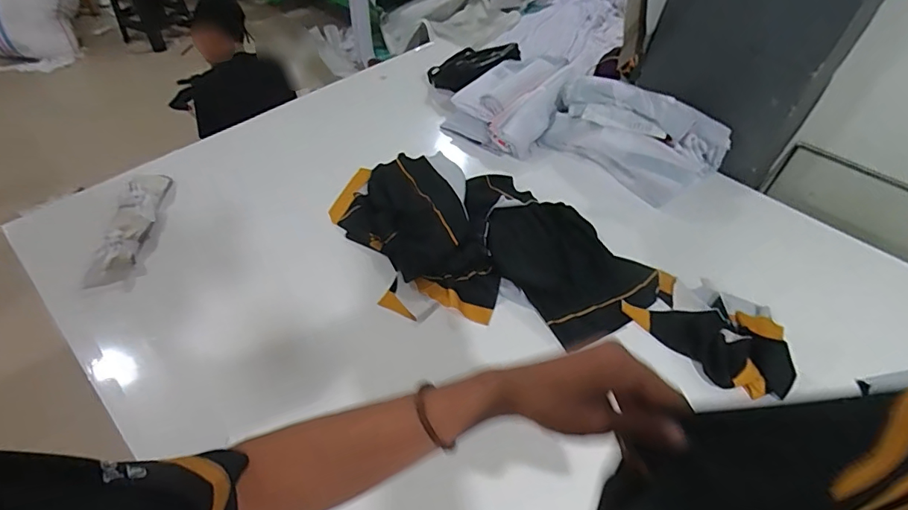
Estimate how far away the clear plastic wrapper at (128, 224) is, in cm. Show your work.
Opposite edges: (153, 174), (102, 286)
Actual size: about 24.1 cm
Size in the image = sqrt((153 - 102)^2 + (286 - 174)^2) = 123 px
Focal length: about 480 px
Distance = focal length * actual size / size in the image = 480 * 24.1 / 123 = 94.0 cm
